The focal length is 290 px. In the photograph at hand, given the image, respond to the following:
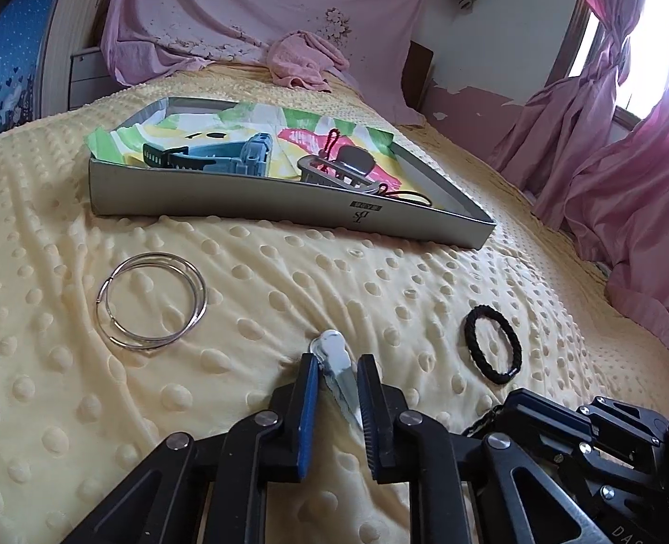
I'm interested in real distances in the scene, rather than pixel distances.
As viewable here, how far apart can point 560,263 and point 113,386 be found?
2.645 feet

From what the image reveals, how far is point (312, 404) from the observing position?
0.287ft

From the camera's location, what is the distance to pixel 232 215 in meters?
0.164

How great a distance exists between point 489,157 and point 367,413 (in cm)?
130.0

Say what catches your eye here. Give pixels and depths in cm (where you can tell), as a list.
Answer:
- blue watch [232,151]
- bed [271,301]: 12.4 cm
- silver hair clip [336,371]: 11.0 cm

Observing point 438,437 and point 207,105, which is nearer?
point 438,437

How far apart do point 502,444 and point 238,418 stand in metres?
0.084

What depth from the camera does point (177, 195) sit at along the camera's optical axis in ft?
0.471

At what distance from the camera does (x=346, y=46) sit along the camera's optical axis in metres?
1.246

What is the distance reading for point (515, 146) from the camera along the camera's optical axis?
0.920 m

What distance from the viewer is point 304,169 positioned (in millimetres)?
199

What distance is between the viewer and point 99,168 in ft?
0.379

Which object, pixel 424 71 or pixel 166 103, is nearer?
pixel 166 103

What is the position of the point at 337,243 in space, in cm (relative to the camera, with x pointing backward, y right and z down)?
(-18.1, 0.2, -1.8)

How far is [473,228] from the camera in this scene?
0.249 m

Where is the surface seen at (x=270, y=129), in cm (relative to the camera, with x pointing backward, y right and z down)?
(-34.1, -8.3, -18.7)

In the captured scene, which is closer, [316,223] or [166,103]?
[316,223]

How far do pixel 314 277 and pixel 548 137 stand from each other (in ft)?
3.653
